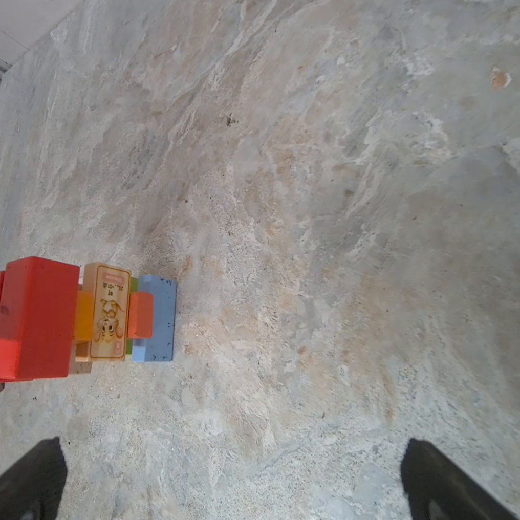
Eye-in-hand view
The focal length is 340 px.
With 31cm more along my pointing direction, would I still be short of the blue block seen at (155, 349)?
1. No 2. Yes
1
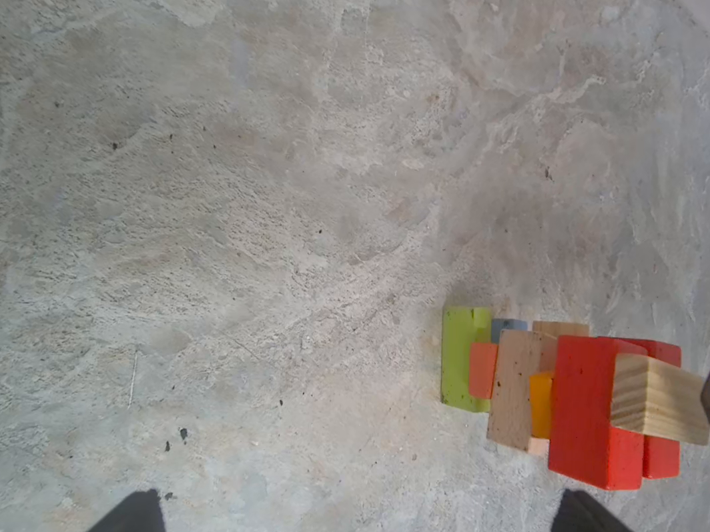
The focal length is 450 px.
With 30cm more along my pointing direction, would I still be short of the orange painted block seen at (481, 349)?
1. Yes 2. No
2
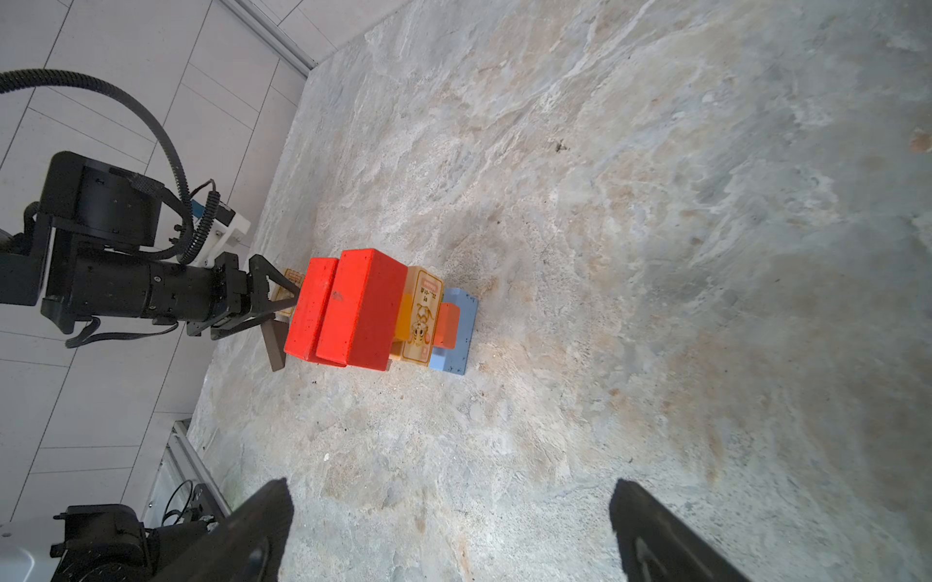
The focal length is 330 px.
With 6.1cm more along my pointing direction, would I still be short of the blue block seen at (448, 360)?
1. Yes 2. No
1
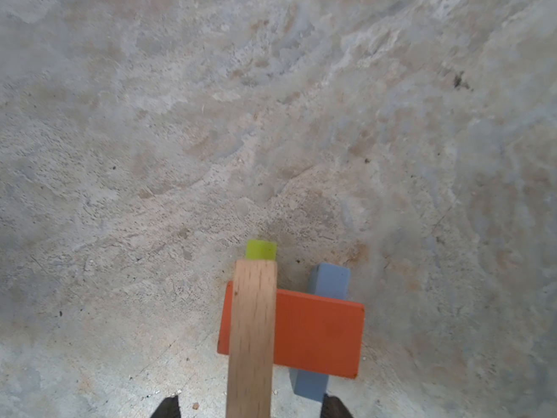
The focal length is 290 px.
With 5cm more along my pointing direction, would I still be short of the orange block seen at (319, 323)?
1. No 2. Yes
1
